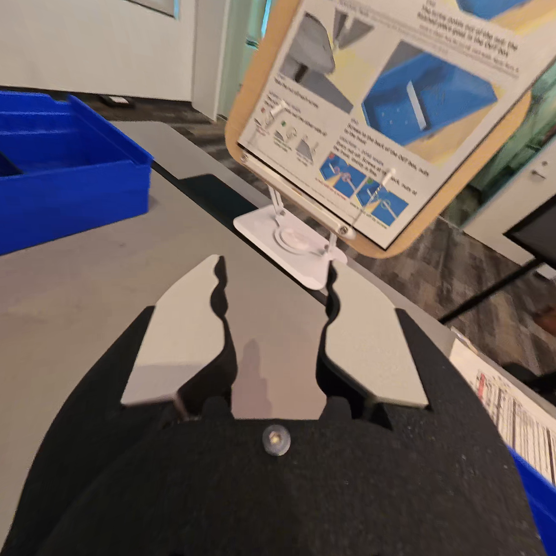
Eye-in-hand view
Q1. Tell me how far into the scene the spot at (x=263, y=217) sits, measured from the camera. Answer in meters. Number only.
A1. 0.518

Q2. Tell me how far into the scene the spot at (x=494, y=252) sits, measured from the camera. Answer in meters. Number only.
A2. 3.128

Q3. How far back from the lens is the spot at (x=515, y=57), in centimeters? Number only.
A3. 23.2

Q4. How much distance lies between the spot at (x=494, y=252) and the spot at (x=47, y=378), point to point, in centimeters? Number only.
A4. 428.4

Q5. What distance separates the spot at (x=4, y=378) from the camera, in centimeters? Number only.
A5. 21.3

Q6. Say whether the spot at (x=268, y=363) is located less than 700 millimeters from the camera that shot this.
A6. Yep

